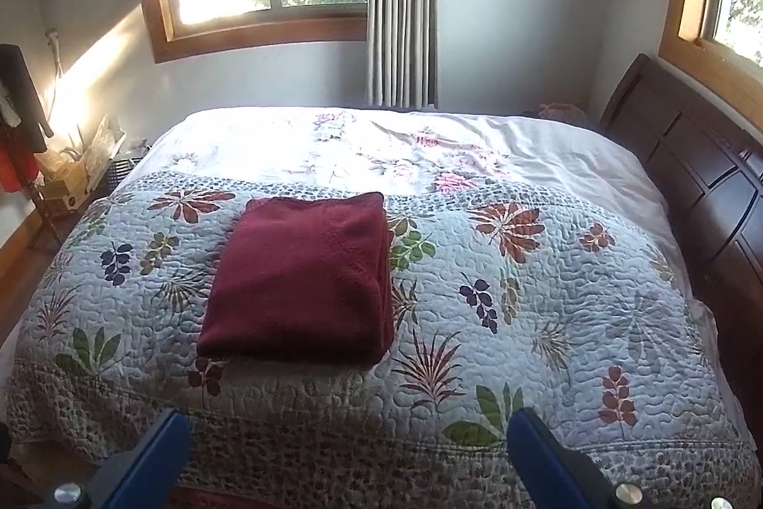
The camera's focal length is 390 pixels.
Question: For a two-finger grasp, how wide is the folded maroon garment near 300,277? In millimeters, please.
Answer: 237 millimeters

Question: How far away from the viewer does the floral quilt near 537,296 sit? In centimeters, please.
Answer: 60.9 centimeters

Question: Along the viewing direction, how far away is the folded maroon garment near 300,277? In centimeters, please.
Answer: 47.7 centimeters

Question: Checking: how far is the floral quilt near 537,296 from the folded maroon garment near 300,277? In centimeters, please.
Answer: 40.4 centimeters

